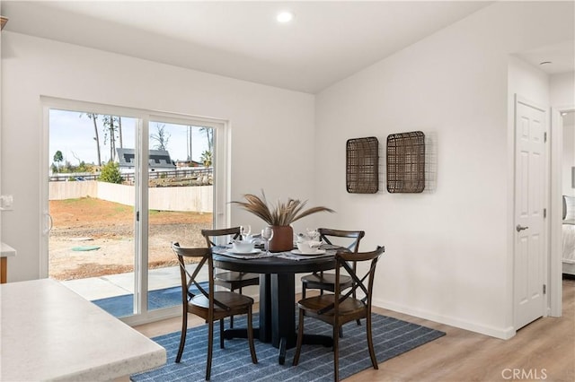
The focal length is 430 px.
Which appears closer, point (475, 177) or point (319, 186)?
point (475, 177)

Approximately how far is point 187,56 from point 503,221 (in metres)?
3.17

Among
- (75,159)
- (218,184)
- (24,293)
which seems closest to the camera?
(24,293)

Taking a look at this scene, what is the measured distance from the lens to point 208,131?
457 centimetres

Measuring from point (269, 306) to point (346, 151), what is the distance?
7.28 feet

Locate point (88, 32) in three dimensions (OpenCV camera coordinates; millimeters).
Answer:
(-1567, -1248, 3393)

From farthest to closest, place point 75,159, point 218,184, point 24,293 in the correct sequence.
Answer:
point 218,184 > point 75,159 > point 24,293

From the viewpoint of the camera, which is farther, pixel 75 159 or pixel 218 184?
pixel 218 184

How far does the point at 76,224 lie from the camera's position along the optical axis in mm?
3648

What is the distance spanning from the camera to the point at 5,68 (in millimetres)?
3203

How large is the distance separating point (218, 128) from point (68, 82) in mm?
1550

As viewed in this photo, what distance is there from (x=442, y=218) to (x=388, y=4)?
1999mm

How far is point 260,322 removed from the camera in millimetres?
3574

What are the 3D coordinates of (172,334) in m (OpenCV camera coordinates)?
(-1.00, 1.24, 3.73)

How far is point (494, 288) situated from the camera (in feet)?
12.3

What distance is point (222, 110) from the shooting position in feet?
14.8

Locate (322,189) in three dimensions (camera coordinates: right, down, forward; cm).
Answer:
(43, -2, 534)

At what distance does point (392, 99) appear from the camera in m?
4.54

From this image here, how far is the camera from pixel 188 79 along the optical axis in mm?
4242

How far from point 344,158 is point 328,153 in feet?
0.90

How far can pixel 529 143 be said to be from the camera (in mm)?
3980

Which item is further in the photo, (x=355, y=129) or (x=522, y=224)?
(x=355, y=129)

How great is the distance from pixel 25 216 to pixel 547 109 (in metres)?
4.79
